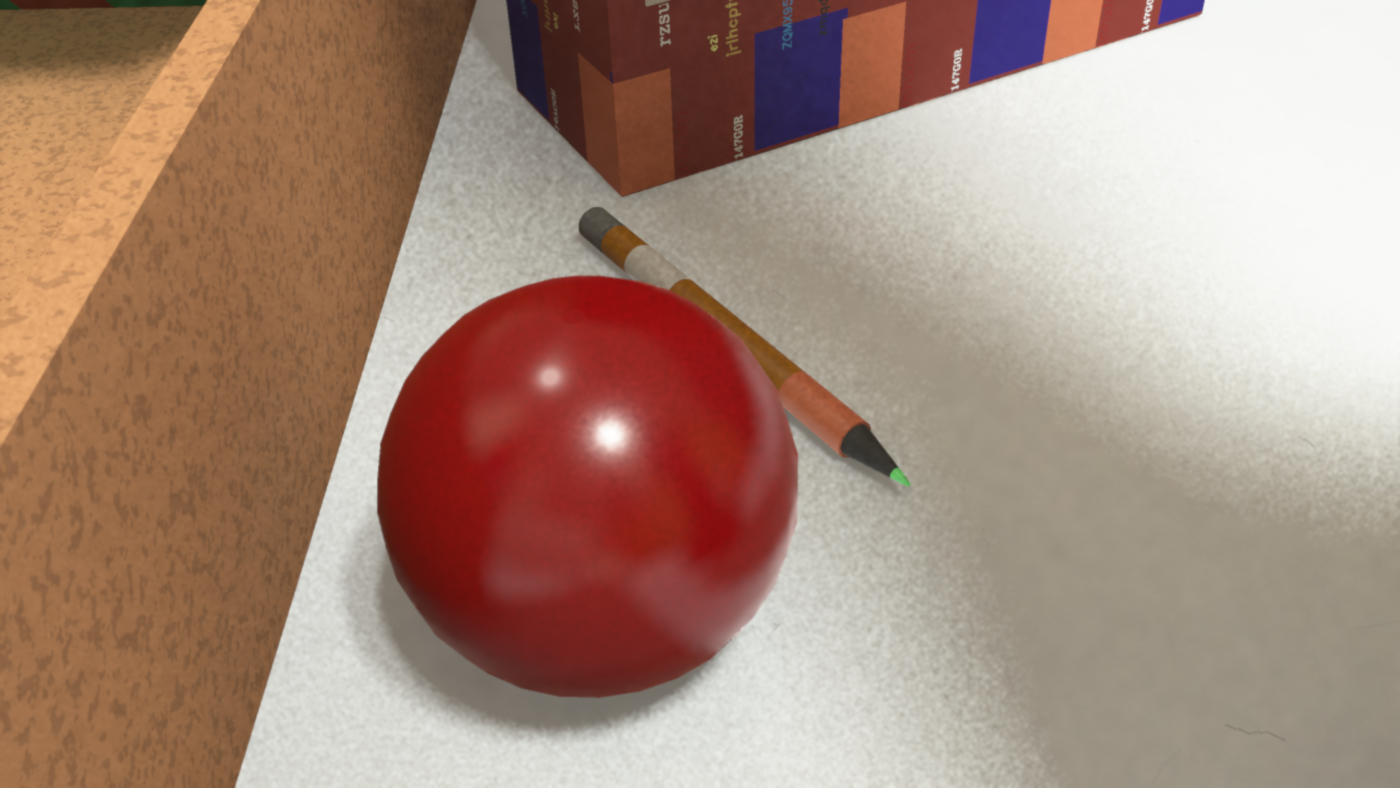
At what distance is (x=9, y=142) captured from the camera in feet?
1.050

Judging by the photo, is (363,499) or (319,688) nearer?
(319,688)

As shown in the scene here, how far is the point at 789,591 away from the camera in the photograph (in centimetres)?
21.4

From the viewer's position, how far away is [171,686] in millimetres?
169

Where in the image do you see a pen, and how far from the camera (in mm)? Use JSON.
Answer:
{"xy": [779, 367], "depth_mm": 244}

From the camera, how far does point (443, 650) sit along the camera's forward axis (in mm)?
207

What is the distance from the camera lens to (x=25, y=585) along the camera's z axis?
13.4cm

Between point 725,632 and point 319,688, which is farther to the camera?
point 319,688

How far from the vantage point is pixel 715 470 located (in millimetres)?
169

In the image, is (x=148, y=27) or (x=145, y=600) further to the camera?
(x=148, y=27)

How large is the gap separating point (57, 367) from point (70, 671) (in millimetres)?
31

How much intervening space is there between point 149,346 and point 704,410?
0.065 m

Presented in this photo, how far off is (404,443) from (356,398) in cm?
8.1

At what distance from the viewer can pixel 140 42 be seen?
0.358 m

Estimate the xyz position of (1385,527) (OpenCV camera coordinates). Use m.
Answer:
(0.107, 0.021, 0.221)

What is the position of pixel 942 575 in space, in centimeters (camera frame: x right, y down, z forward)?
(3.7, 2.8, 21.6)

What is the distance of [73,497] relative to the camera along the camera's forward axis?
5.69 inches
